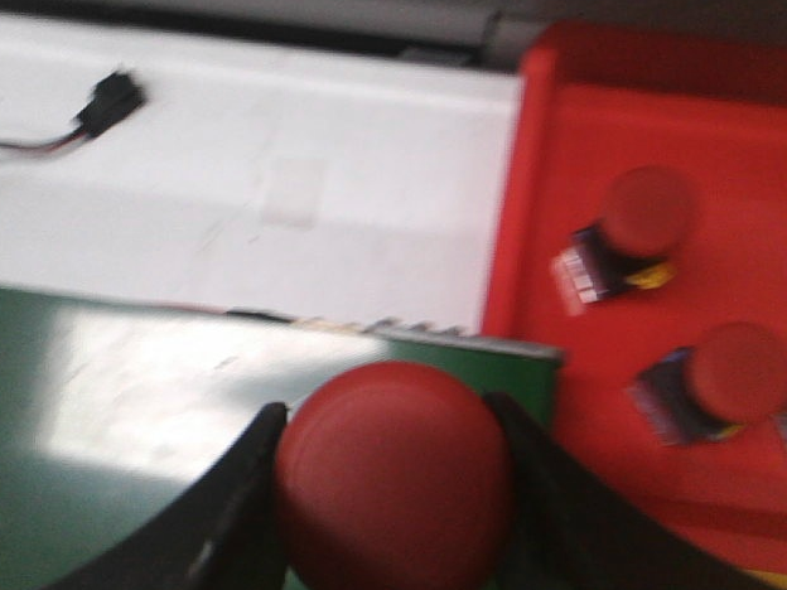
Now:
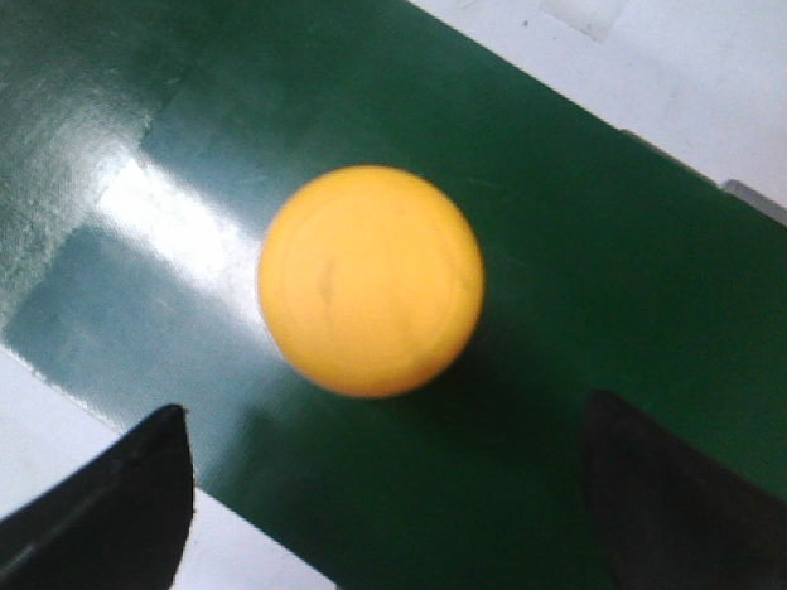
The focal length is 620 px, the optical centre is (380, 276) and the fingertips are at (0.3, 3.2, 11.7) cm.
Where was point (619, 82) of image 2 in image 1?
[335, 251]
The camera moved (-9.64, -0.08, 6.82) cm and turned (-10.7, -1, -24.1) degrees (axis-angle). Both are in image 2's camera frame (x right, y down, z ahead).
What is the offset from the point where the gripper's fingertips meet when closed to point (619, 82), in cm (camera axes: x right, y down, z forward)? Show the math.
Match in image 1: (335, 251)
Lens distortion: small
With the camera's turn undone = (335, 251) rotated by (10.7, 1, 24.1) degrees = (383, 122)
Disparity in x = 383 − 619 = -236 px
Pixels from centre = 383 − 380 = 3 px
Depth = (focal length × move right − pixels from centre × move ahead) ÷ disparity = (620 × (-9.64) − 3 × 6.82) ÷ (-236) = (-5976.8 − 20.46) ÷ (-236) = -5997.26 ÷ (-236) = 25.4 cm
Right of the camera = (x − centre x) × depth ÷ focal length = (619 − 380) × 25.4 ÷ 620 = 9.8 cm
Down from the camera = (y − centre y) × depth ÷ focal length = (82 − 276) × 25.4 ÷ 620 = -7.9 cm
Offset = (right, down, depth) − fingertips = (9.8, -7.9, 25.4) − (0.3, 3.2, 11.7) = (9.5, -11.1, 13.7) cm
Is that point where the fingertips would close? no
